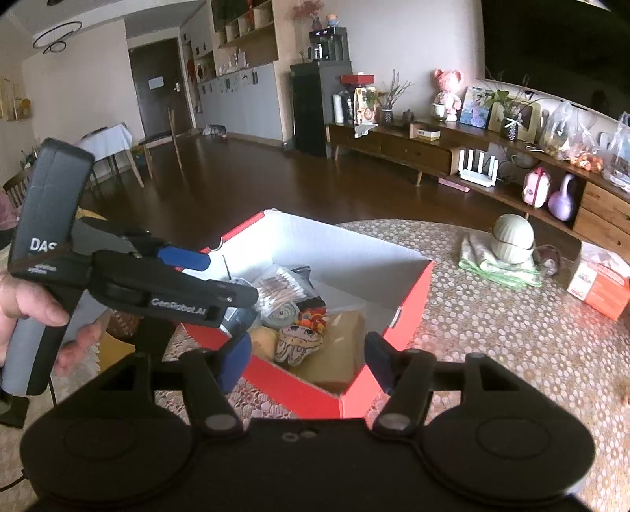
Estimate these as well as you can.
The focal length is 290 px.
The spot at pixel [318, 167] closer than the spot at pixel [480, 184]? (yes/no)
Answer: no
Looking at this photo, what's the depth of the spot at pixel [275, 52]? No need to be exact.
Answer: approx. 2.5 meters
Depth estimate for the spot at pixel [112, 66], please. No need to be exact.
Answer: approx. 2.6 meters
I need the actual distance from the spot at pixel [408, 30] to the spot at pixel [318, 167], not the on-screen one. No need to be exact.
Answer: approx. 1.4 meters
